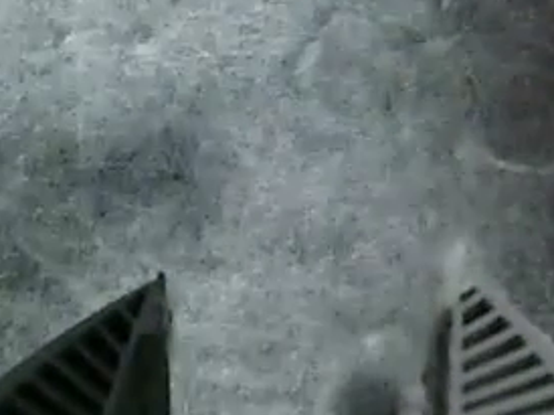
Give the depth of the point at (x=314, y=90) relative to the camera. Answer in metres.
Approx. 0.182 m.
Range to the point at (x=443, y=45) (metres)?
Approx. 0.189 m.
What depth would a depth sensor at the camera report for the point at (x=512, y=393) (metres)?
Approx. 0.100 m.
I need the actual distance from the point at (x=29, y=385) to the point at (x=393, y=130), not the on-screen one. Answer in metres.
Approx. 0.099 m.
Estimate, in the real 3D scene, the distance from the point at (x=512, y=393) to the point at (x=245, y=205). Answer in metres.
Approx. 0.083 m.
